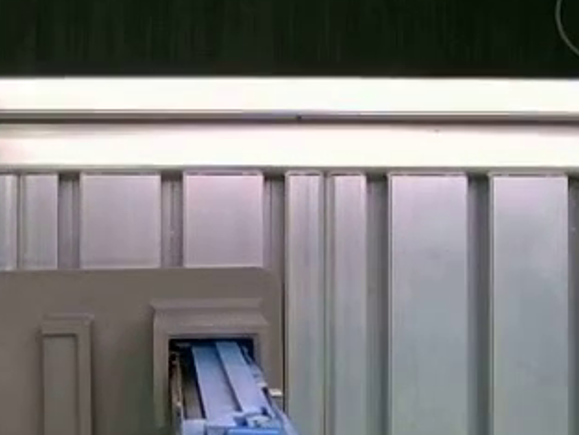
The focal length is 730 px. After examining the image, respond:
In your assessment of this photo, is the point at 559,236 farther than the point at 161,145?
Yes

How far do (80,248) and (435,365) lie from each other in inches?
5.70

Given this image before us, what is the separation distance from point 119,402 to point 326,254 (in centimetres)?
9.7

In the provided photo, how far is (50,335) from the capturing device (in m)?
0.258

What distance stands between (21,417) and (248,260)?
0.104 metres

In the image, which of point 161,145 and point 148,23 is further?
point 148,23

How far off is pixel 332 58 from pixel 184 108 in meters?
0.851

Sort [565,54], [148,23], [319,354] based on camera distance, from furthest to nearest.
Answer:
[565,54]
[148,23]
[319,354]

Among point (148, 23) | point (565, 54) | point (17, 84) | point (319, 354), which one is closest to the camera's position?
point (17, 84)

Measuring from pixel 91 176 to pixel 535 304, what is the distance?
0.180 meters

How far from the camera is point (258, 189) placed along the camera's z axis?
0.932 ft

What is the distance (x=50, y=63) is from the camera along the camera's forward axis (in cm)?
103.0

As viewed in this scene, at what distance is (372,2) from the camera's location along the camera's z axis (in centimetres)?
111.1

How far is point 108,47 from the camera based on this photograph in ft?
3.425

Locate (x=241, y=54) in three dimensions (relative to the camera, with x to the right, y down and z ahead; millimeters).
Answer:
(-72, -241, 1077)

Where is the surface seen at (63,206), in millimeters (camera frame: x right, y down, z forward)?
(-87, -4, 274)

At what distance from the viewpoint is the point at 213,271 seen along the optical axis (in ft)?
0.907

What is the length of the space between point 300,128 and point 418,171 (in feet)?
0.161

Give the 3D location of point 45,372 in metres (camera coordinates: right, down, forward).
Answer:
(-0.089, 0.057, 0.258)

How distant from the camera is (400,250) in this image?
29.4 cm

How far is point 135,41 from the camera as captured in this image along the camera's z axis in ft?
3.447

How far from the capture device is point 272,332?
11.10 inches

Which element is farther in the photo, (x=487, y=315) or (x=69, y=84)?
(x=487, y=315)
